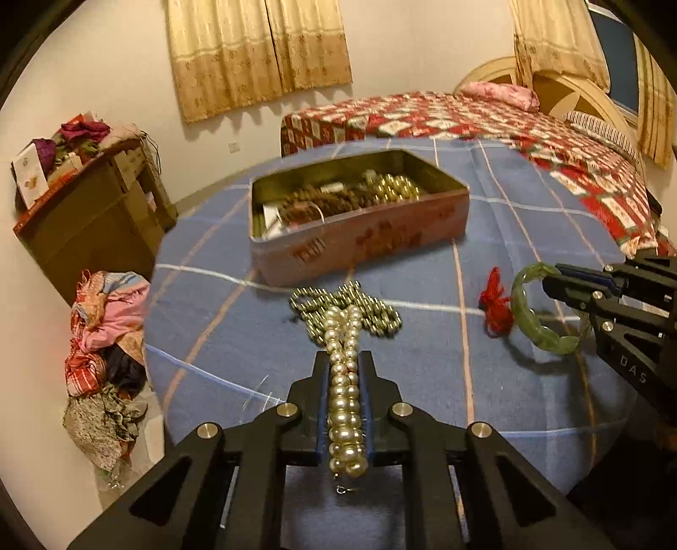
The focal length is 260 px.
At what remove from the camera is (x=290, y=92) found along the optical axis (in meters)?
1.756

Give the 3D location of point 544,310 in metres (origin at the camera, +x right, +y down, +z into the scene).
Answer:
(0.162, 0.015, 0.161)

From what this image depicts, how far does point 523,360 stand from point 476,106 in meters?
1.581

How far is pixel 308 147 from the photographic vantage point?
3.663 ft

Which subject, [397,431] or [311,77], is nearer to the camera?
[397,431]

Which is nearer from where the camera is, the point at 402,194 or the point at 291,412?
the point at 291,412

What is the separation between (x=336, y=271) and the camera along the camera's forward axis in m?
0.219

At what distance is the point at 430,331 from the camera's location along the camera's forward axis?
0.168m

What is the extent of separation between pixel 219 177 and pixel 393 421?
2400 millimetres

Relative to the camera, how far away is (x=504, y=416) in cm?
11.3

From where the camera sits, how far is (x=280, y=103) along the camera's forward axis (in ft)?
5.867

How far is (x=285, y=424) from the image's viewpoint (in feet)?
0.221

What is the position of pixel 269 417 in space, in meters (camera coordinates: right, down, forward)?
(-0.021, 0.038, 0.069)

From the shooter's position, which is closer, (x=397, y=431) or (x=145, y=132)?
(x=397, y=431)

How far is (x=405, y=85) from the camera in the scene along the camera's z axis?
213.8cm

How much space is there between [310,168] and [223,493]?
1.064 ft

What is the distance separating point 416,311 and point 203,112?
7.214ft
